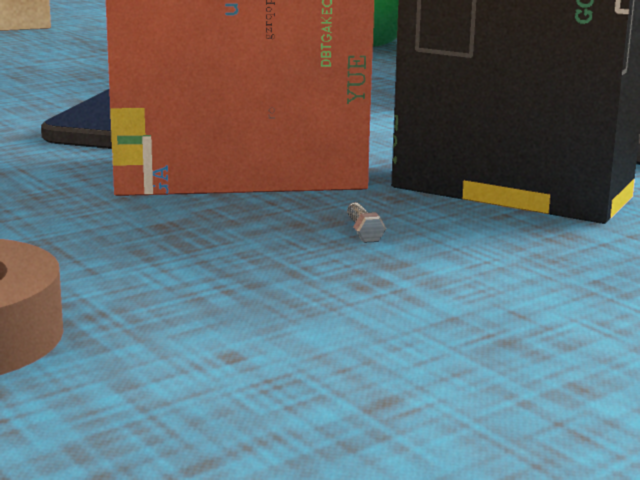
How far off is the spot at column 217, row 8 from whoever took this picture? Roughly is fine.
437mm.

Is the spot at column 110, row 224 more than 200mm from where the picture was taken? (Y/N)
Y.

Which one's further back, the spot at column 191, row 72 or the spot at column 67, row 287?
The spot at column 191, row 72.

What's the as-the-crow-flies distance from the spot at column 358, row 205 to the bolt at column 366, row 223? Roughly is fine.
20mm.

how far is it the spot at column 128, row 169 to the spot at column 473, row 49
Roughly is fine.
138mm.

